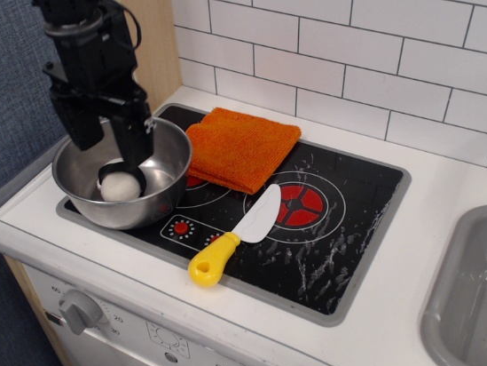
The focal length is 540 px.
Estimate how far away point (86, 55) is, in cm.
36.4
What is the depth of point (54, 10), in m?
0.35
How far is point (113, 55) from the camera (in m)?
0.38
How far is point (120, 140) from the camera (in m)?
0.39
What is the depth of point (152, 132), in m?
0.41
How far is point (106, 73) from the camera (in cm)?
38.4
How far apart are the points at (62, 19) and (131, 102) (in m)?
0.07
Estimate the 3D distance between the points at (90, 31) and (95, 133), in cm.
11.0
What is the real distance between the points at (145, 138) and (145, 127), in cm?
3.3
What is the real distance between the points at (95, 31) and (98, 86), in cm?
3.8
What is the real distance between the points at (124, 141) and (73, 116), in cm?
6.1
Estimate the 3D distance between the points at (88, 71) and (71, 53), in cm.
1.6
